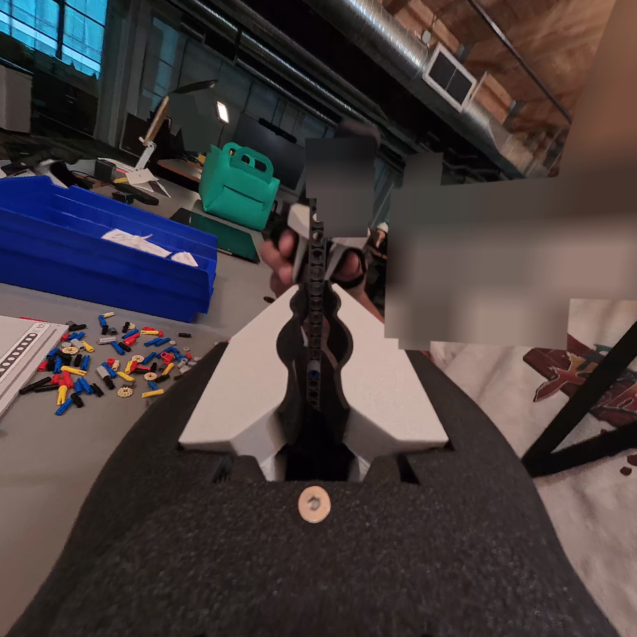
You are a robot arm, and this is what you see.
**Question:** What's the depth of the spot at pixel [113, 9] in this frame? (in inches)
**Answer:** 174.4

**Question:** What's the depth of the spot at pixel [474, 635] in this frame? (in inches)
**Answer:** 1.4

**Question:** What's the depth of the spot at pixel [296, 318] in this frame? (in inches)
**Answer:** 4.2

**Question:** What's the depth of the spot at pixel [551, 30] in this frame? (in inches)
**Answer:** 99.7

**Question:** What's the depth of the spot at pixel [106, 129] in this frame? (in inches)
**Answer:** 196.6

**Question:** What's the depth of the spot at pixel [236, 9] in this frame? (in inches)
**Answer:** 153.4

